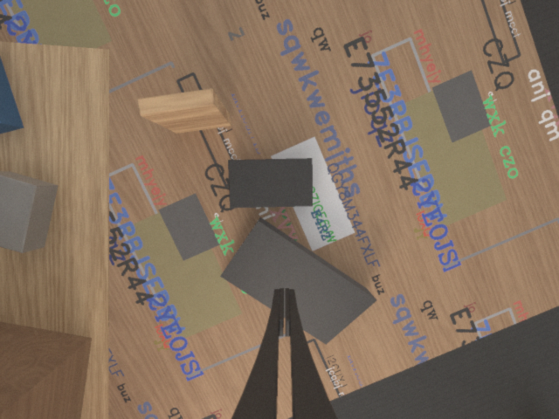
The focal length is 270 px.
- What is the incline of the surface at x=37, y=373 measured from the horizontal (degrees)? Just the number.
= 90
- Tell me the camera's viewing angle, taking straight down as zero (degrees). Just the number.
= 6
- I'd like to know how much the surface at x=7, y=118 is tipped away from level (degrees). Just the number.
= 90
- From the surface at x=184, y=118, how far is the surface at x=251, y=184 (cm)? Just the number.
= 7
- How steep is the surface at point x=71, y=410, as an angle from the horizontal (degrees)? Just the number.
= 90
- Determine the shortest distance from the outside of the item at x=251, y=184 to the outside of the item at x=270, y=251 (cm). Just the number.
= 1
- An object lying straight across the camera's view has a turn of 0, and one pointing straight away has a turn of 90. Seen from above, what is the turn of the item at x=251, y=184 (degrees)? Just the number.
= 1
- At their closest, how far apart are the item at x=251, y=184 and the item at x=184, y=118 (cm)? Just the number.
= 3
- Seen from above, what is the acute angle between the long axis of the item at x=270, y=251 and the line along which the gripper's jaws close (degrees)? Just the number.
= 34
